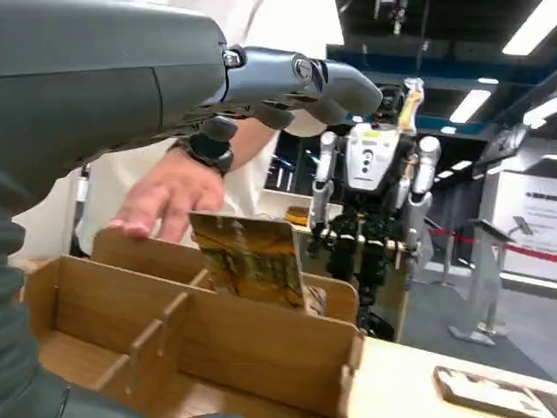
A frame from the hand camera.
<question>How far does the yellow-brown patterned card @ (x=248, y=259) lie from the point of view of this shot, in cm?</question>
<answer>18.4 centimeters</answer>
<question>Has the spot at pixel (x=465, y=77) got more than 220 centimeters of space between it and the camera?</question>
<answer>Yes</answer>
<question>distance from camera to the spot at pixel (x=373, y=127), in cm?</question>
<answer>199.7 centimeters</answer>
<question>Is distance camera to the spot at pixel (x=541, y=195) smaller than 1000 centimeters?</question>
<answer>Yes</answer>
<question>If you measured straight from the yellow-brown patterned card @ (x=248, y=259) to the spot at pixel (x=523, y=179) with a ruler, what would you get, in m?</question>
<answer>6.173 meters</answer>
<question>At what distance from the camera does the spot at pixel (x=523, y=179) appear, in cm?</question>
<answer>524.7 centimeters</answer>
